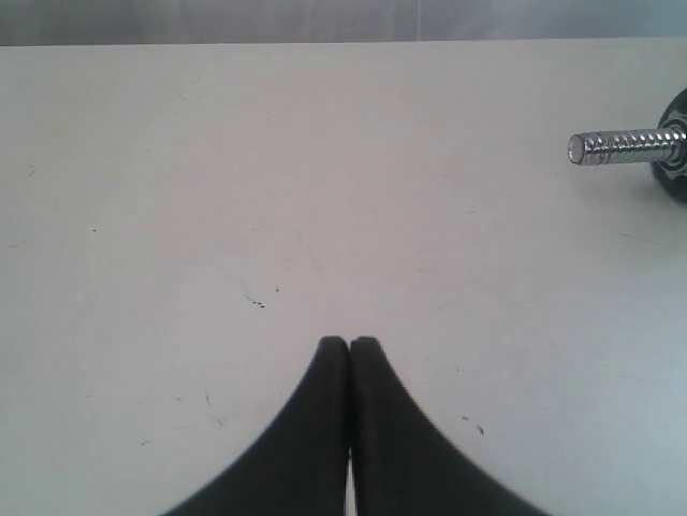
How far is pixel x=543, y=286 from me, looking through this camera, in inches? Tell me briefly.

13.7 inches or so.

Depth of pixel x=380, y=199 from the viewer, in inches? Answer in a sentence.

The camera is 16.7 inches from pixel x=380, y=199.

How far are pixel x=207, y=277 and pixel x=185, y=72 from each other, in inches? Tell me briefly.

Around 13.9 inches, point to point.

